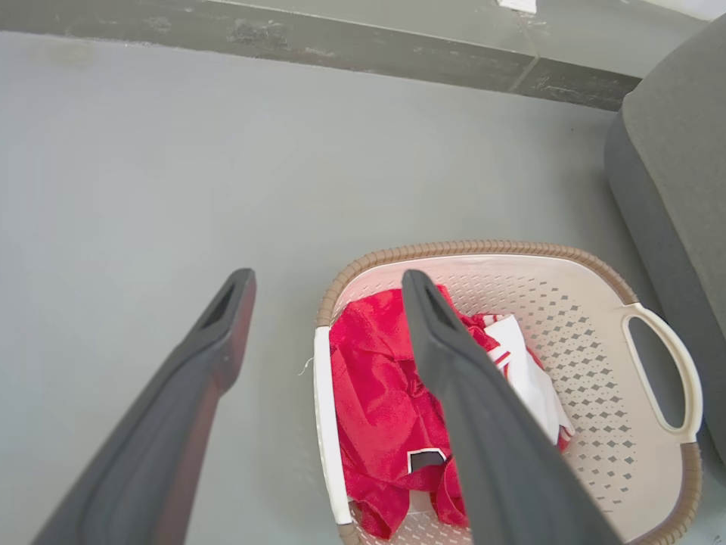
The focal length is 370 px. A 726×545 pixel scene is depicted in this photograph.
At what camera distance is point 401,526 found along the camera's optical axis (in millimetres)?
287

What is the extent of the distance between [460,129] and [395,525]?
52.3 cm

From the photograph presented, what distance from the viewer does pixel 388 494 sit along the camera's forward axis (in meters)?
0.282

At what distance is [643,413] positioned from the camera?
308 millimetres

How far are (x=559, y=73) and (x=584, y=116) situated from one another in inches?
4.34

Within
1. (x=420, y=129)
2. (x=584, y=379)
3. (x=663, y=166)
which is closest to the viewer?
(x=584, y=379)

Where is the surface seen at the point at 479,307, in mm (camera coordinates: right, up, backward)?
(120, -36, -403)

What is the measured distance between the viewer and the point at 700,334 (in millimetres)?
416

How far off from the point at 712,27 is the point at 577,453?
450 millimetres

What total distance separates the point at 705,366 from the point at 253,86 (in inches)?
24.43

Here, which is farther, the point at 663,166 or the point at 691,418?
the point at 663,166

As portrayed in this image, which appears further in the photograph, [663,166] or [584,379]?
[663,166]

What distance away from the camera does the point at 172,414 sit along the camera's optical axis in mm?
64

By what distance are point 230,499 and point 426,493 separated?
0.543 ft

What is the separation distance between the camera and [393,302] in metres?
0.312

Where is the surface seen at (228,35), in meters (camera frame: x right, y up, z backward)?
(-0.179, 0.318, -0.460)

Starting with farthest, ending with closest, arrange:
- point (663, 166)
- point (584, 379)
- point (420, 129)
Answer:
1. point (420, 129)
2. point (663, 166)
3. point (584, 379)

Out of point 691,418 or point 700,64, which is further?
point 700,64

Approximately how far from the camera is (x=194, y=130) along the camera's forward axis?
0.428 meters

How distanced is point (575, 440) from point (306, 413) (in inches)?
9.52

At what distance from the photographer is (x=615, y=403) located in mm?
328

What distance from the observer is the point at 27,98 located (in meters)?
0.369

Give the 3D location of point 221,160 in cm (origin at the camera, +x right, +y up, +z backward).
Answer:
(-17.1, 13.6, -42.6)
